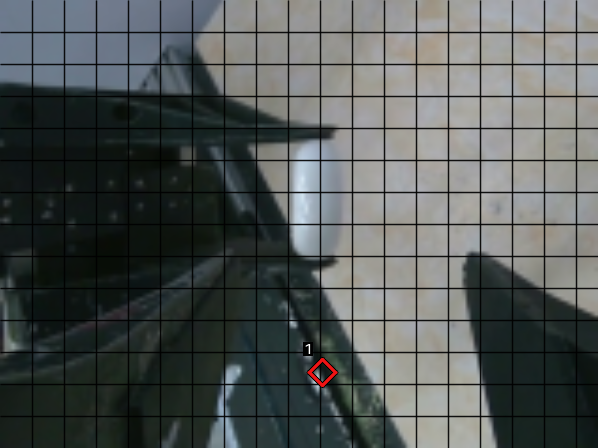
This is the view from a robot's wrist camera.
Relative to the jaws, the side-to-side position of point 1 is 3.5 cm to the left.
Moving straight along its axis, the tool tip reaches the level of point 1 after 7.4 cm.
